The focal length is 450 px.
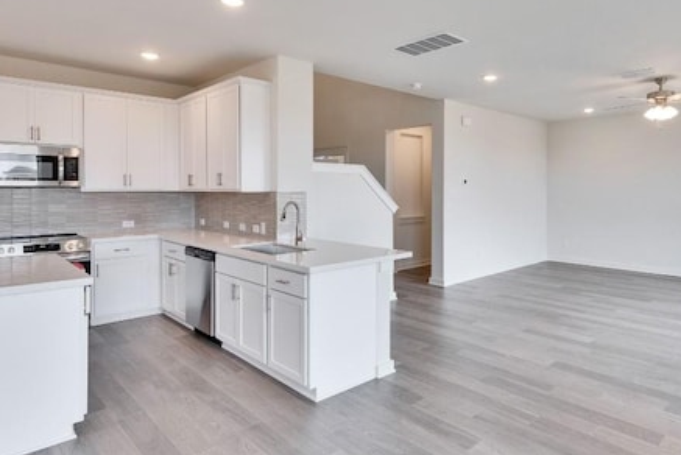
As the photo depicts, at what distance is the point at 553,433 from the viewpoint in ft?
8.46

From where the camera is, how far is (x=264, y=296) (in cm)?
345

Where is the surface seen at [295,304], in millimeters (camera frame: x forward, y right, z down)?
(3146, -281, 506)

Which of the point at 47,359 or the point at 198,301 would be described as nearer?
the point at 47,359

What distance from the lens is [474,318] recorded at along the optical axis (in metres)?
4.79

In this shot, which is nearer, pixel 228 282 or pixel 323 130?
pixel 228 282

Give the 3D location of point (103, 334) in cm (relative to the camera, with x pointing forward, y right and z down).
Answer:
(461, -215, 97)

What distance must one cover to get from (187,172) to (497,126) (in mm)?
4715

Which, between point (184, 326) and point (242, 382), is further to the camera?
point (184, 326)

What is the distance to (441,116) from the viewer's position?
6.16 meters

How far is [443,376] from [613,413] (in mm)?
1149

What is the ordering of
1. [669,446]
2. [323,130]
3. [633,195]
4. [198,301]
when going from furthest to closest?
[323,130], [633,195], [198,301], [669,446]

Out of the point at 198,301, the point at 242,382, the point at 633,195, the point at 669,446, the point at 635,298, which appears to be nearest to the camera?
the point at 669,446

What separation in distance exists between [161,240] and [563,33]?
439 centimetres

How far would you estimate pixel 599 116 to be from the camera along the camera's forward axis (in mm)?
7185

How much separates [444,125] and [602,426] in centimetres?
441

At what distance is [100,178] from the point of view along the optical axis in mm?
5001

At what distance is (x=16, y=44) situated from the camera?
431 cm

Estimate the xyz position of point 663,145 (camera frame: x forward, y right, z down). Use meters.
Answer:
(6.59, 5.20, -1.31)

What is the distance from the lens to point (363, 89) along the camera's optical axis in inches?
299

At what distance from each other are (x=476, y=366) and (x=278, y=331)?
156 centimetres

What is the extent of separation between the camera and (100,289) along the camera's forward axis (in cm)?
482

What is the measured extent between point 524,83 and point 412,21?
2.47m
